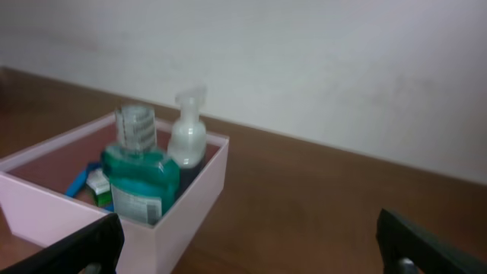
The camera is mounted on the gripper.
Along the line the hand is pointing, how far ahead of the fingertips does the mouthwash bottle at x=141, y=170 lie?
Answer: 113 mm
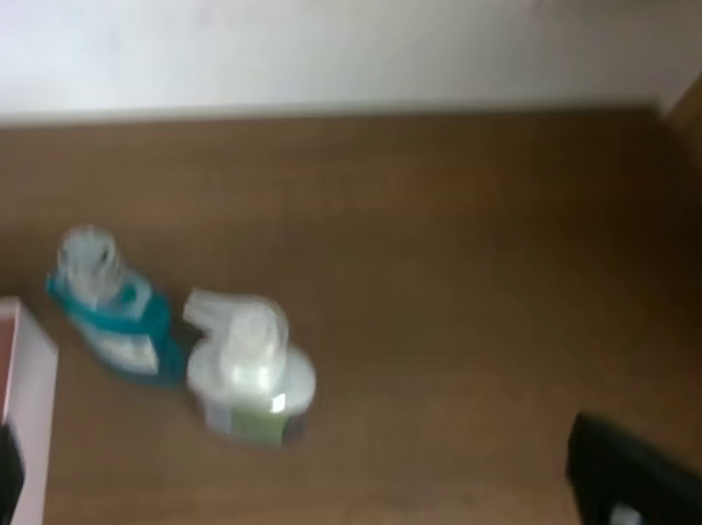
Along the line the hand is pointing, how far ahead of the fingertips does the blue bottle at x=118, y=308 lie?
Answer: 202 mm
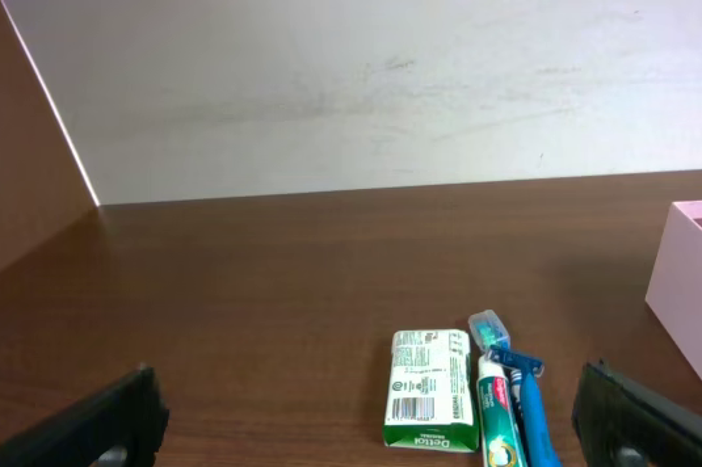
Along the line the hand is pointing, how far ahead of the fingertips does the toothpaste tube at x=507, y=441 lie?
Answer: 97 mm
